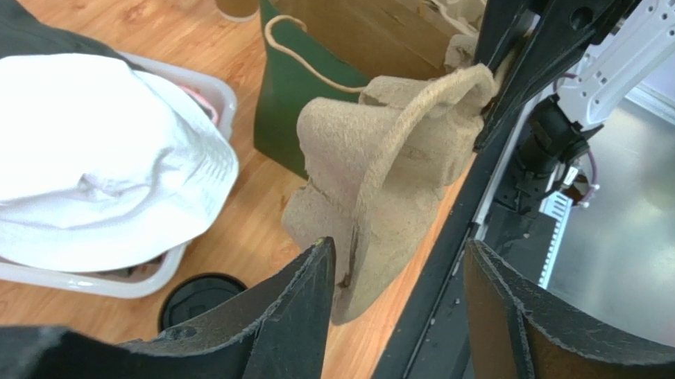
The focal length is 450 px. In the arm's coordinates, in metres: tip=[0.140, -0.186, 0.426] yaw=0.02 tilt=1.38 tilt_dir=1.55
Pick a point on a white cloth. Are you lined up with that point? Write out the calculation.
White cloth: at (94, 161)
Spot straight below the gripper: (379, 287)
Error right in the picture ~ -0.212 m
Error up in the picture ~ 0.142 m
Picture right, in the arm's axes = (cos(yaw), sin(yaw)) = (cos(0.02), sin(0.02)) = (1.000, 0.020)
Picture up, in the arm's axes = (-sin(yaw), cos(yaw)) = (-0.020, 1.000)
Move = error right * picture right + error up * picture up = -0.212 * (1.000, 0.020) + 0.142 * (-0.020, 1.000) = (-0.215, 0.138) m
Target = tip + move = (0.140, -0.186) + (-0.215, 0.138) = (-0.075, -0.048) m
Length of the move = sqrt((-0.215)**2 + 0.138**2) = 0.255 m
Lined up (within 0.02 m)? 0.255 >= 0.02, so no
